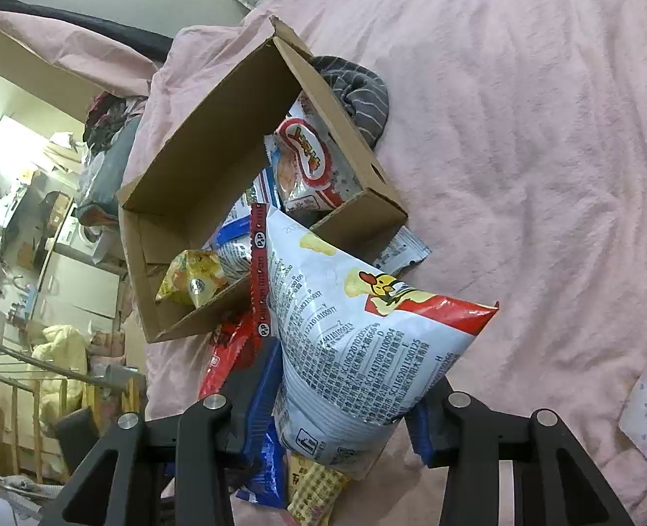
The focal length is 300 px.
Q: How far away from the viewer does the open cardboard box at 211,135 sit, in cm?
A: Its depth is about 29.6 centimetres.
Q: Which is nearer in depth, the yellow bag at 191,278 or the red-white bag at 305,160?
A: It looks like the red-white bag is nearer.
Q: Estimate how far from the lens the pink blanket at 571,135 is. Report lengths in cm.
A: Close to 15.4 centimetres.
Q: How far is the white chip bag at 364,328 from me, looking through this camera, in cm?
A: Roughly 7.4 centimetres.
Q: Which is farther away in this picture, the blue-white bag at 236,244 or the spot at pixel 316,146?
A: My answer is the blue-white bag at 236,244.
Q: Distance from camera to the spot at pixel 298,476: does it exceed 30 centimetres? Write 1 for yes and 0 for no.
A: 0
